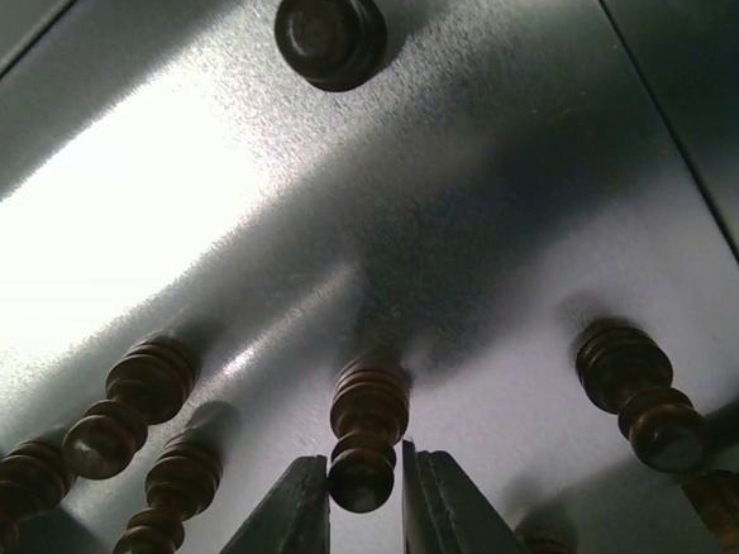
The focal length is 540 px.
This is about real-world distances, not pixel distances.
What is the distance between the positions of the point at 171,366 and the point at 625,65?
0.100 metres

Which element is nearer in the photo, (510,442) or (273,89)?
(273,89)

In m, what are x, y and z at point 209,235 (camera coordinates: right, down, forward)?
(-0.031, -0.008, 0.105)

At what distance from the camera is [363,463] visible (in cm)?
9.2

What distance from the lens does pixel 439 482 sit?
78mm

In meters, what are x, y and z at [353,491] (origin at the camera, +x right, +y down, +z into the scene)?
(-0.003, 0.036, 0.091)

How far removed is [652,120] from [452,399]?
64 mm

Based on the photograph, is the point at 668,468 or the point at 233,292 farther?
the point at 233,292

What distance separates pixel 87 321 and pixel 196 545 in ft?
0.203

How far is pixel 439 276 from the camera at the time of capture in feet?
0.340

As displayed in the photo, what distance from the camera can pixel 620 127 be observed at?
0.093 m

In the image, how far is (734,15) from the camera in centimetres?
8.6

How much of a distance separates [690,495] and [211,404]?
0.100 meters

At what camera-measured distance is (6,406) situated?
12.0 centimetres

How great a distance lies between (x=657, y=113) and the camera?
0.300ft

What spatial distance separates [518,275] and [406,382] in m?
0.032

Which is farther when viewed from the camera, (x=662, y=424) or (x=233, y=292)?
(x=233, y=292)

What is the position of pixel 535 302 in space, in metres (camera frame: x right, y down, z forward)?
(0.032, 0.005, 0.104)

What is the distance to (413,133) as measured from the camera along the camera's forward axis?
0.313ft

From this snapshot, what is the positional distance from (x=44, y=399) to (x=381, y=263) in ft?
0.268

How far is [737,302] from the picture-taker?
10.1 cm
